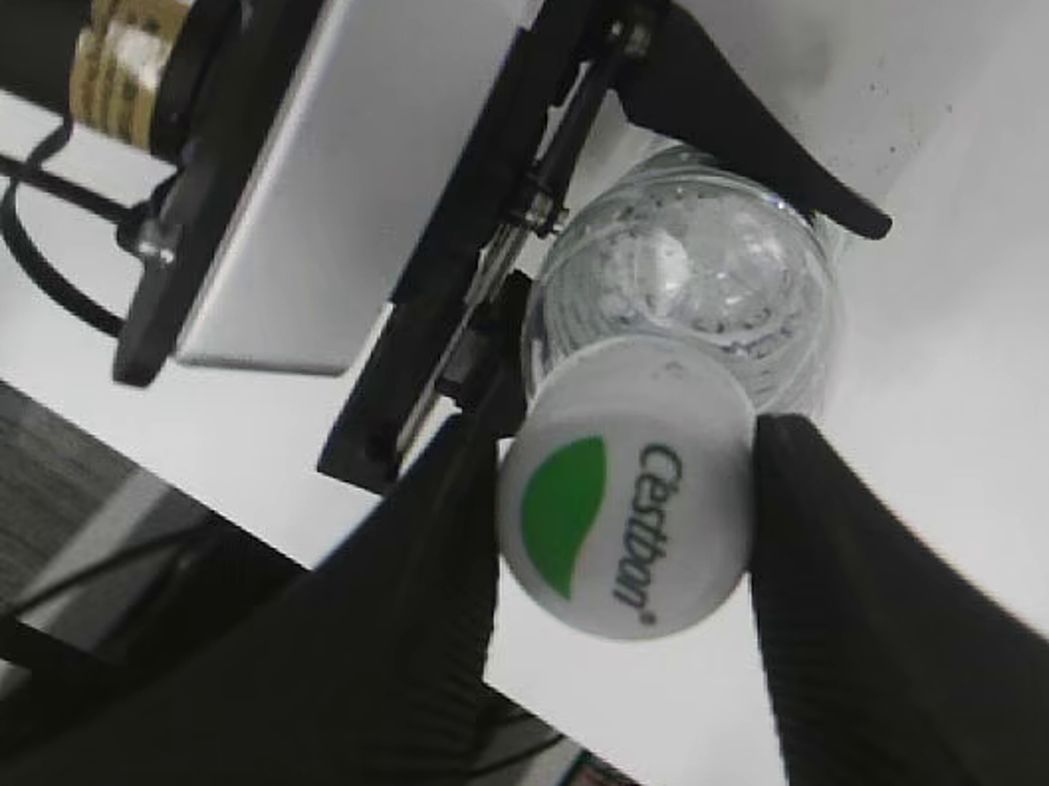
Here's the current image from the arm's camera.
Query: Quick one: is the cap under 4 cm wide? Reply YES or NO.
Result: YES
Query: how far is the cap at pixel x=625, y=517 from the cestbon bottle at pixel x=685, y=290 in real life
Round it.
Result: about 7 cm
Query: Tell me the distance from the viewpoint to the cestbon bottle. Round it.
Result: about 17 cm
